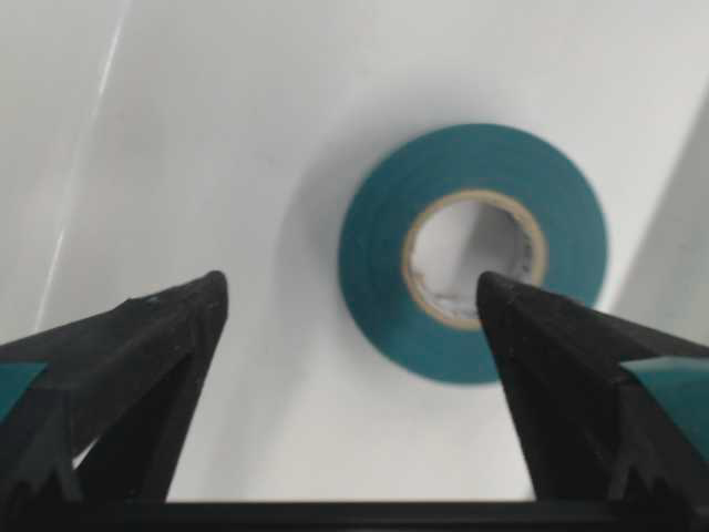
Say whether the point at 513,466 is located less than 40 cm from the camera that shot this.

Yes.

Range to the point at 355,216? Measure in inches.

~7.1 in.

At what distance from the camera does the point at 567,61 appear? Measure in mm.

~189 mm.

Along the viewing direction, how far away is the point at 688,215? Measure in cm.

~19.8 cm.

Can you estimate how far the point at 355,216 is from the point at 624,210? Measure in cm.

~7.8 cm.

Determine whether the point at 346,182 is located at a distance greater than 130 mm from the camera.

Yes.

